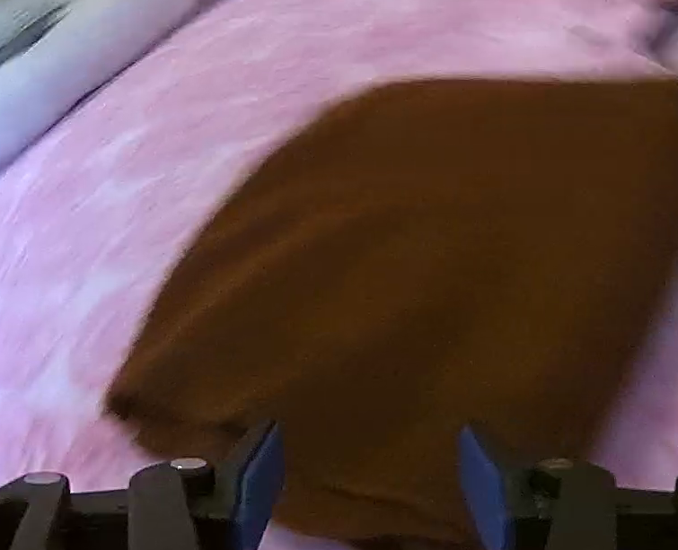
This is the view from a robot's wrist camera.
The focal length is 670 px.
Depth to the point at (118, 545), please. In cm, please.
9.1 cm.
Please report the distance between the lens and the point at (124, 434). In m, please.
0.313 m.
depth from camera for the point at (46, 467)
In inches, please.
12.6 in.
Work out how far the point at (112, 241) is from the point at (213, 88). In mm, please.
238 mm.
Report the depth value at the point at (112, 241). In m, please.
0.485 m.
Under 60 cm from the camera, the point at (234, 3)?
No.
